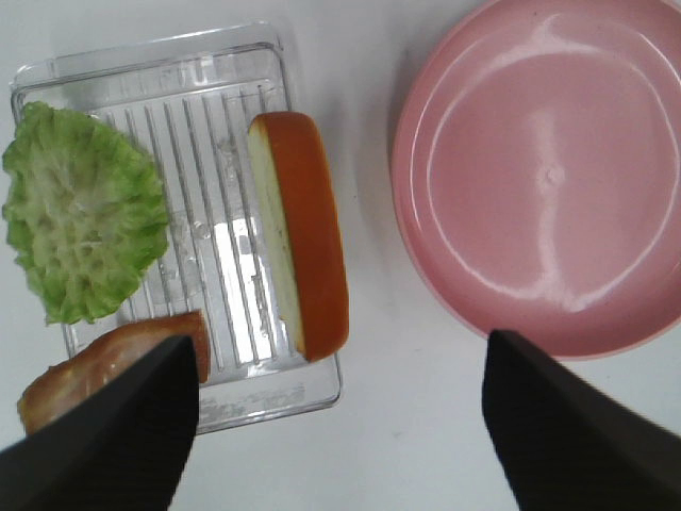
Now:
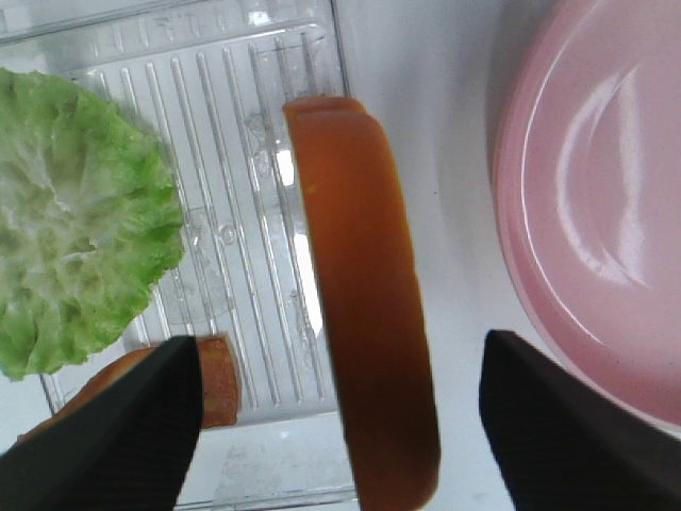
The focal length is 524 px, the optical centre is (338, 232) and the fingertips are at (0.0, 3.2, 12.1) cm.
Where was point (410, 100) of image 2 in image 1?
[335, 132]
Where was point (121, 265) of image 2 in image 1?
[120, 254]
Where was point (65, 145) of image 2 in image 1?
[83, 162]
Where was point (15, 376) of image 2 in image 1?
[53, 315]
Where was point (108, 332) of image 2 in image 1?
[108, 305]
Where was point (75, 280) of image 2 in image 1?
[87, 261]
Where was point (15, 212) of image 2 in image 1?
[51, 204]
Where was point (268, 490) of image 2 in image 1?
[235, 415]
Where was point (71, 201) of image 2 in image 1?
[86, 203]
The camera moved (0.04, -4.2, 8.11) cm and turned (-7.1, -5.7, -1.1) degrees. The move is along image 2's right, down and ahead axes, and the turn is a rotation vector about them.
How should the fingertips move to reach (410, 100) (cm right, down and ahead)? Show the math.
In image 1: (335, 132)
Lens distortion: small
Corrected for the turn = (335, 132) rotated by (7.1, 5.7, 1.1) degrees = (391, 62)
Parallax in y = 62 - 100 = -38 px
Pixels from centre = 62 - 232 = -170 px
Depth = (focal length * move down - pixels from centre * move ahead) / parallax = (524 * (-4.2) - (-170) * 8.11) / (-38) = (-2200.8 - (-1378.7)) / (-38) = -822.1 / (-38) = 21.6 cm
Right of the camera = (x - centre x) * depth / focal length = (410 - 338) * 21.6 / 524 = 3.0 cm
Down from the camera = (y - centre y) * depth / focal length = (100 - 232) * 21.6 / 524 = -5.4 cm
From the fingertips = (right, down, depth) - fingertips = (3.0, -5.4, 21.6) - (0.0, 3.2, 12.1) = (3.0, -8.6, 9.5) cm
If I closed now, would that point be between the fingertips? no
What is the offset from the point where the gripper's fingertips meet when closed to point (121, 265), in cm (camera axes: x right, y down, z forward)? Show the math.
In image 1: (120, 254)
Lens distortion: small
Corrected for the turn = (120, 254) rotated by (7.1, 5.7, 1.1) degrees = (179, 186)
Parallax in y = 186 - 265 = -79 px
Pixels from centre = 186 - 232 = -46 px
Depth = (focal length * move down - pixels from centre * move ahead) / parallax = (524 * (-4.2) - (-46) * 8.11) / (-79) = (-2200.8 - (-373.06)) / (-79) = -1827.74 / (-79) = 23.1 cm
Right of the camera = (x - centre x) * depth / focal length = (121 - 338) * 23.1 / 524 = -9.6 cm
Down from the camera = (y - centre y) * depth / focal length = (265 - 232) * 23.1 / 524 = 1.5 cm
From the fingertips = (right, down, depth) - fingertips = (-9.6, 1.5, 23.1) - (0.0, 3.2, 12.1) = (-9.6, -1.7, 11.0) cm
If I closed now, would that point be between the fingertips? no
